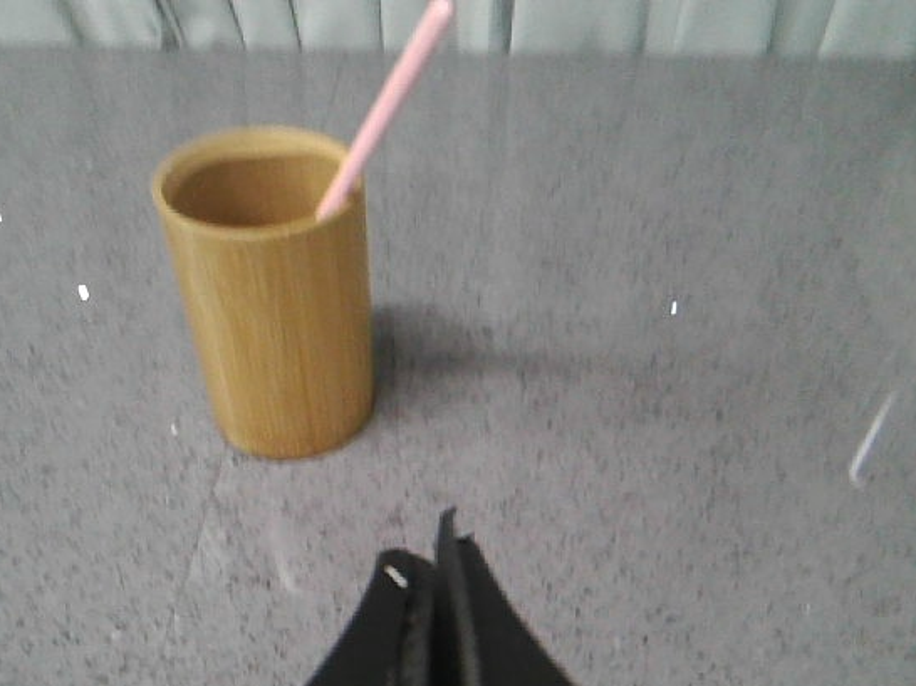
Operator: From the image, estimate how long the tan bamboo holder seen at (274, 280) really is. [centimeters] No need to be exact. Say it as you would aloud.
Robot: Fifteen centimetres.
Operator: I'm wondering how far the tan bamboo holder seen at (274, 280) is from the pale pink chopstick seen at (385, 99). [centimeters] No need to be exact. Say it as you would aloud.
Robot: Eight centimetres.
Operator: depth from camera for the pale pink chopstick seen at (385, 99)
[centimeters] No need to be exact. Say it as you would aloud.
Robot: Twenty-eight centimetres.
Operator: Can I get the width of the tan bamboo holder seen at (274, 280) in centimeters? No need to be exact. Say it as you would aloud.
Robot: Eight centimetres.
